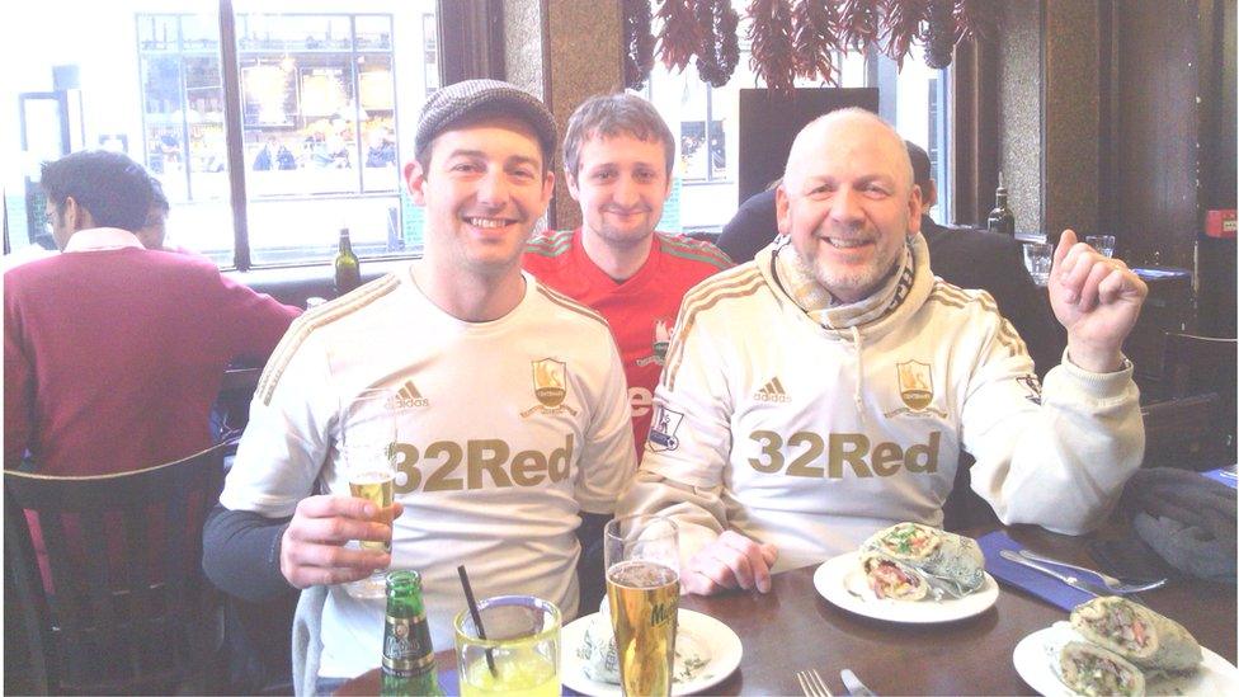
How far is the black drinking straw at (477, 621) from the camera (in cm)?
107.3
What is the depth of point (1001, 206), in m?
4.953
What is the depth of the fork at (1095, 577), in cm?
140.1
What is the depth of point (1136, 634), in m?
1.151
